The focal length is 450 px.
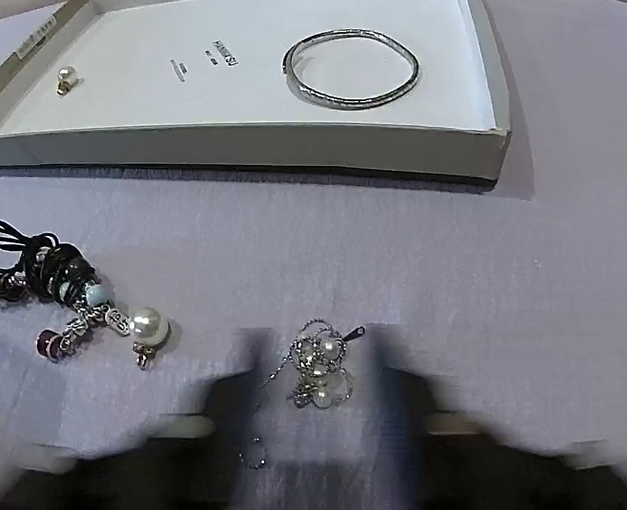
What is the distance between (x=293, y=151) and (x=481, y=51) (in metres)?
0.111

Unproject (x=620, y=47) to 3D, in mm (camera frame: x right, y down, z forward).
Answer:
(197, -130, 216)

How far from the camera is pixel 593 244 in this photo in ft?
0.475

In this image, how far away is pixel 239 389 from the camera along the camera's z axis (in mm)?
132

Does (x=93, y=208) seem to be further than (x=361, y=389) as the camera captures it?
Yes

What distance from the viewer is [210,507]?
112mm

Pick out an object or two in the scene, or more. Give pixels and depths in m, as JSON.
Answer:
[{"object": "loose pearl", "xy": [146, 323], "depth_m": 0.137}]

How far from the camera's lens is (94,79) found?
0.246 metres

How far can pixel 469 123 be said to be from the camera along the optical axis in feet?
0.600

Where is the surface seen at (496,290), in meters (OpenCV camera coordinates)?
(0.060, 0.012, 0.140)

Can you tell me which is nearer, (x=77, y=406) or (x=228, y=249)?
(x=77, y=406)

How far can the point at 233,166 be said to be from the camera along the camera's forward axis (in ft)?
0.606

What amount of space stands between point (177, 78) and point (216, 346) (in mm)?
160

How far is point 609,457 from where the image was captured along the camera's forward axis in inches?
4.11

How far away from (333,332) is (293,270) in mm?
27

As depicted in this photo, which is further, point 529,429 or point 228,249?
point 228,249

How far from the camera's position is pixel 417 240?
155 mm

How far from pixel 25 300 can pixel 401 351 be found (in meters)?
0.148
